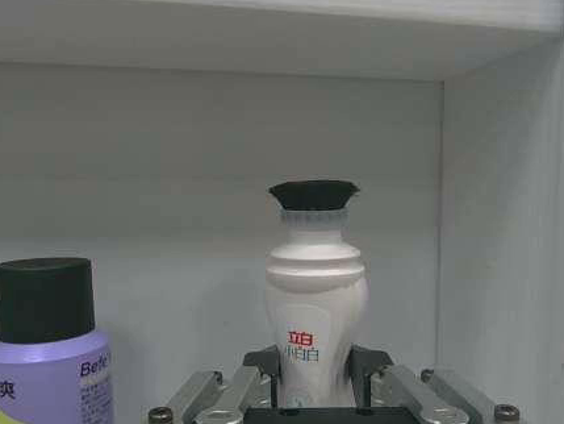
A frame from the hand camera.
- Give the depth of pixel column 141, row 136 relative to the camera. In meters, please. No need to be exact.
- Around 0.26 meters
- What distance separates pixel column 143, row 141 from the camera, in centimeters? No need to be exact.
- Around 26 centimeters
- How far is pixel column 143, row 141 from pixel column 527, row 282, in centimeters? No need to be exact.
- Around 19 centimeters
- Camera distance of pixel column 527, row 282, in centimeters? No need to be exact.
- Around 21 centimeters
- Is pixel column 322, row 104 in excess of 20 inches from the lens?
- No
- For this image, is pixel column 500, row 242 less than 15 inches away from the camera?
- Yes
